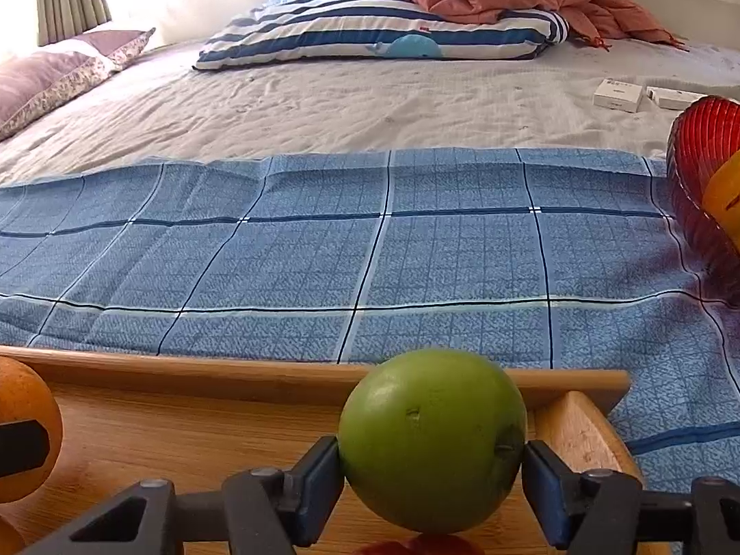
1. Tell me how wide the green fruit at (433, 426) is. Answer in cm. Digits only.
4.7
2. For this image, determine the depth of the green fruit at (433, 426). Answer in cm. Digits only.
11.9
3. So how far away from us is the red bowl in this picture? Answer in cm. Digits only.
31.8
